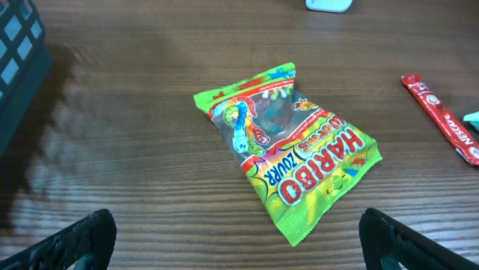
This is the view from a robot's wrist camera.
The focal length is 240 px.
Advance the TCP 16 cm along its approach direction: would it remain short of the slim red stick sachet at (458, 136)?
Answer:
Yes
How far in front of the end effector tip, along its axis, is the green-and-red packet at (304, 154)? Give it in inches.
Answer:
Approx. 5.4 in
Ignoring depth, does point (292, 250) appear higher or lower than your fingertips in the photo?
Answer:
Lower
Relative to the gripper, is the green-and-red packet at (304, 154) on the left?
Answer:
No
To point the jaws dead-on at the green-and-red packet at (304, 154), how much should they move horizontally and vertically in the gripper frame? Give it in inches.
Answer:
Right: 2.6 in, down: 2.0 in
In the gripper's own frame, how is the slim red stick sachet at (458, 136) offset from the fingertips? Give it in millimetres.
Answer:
Right: 277 mm, down: 63 mm, forward: 203 mm
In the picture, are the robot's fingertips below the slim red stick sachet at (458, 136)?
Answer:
Yes
